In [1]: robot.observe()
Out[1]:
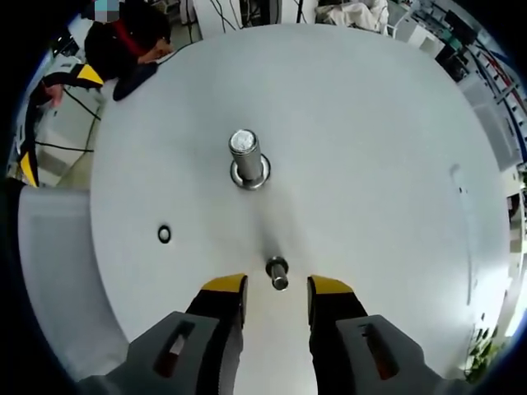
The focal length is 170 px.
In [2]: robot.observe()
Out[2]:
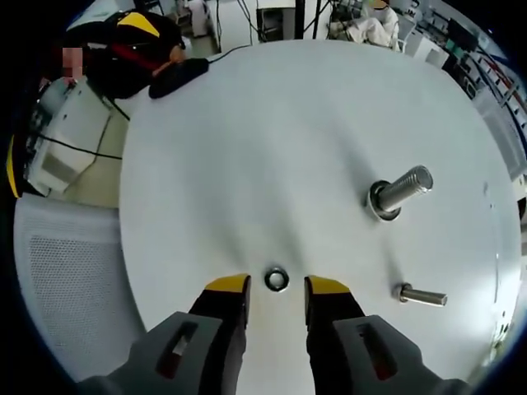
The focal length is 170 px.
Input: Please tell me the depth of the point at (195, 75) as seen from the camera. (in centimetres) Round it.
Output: 21
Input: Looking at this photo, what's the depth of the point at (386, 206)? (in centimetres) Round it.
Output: 12
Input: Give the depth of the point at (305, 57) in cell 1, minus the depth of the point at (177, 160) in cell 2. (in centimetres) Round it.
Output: 4
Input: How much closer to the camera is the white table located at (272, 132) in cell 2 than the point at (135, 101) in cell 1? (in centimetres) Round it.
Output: 3
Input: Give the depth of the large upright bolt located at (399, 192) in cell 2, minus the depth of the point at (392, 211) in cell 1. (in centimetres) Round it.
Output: -6
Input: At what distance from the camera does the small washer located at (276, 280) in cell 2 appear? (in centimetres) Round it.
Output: 13
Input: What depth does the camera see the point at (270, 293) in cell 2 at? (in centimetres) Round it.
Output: 13
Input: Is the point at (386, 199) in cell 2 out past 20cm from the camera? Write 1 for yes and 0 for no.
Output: 0
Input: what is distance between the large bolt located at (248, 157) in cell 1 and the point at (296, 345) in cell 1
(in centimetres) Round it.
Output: 19
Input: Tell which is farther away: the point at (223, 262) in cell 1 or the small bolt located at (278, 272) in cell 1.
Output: point at (223, 262) in cell 1
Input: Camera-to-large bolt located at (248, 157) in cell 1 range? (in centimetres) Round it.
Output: 11
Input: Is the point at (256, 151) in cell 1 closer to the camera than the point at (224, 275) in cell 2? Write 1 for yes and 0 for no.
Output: 1
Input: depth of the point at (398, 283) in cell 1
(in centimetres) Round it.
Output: 15
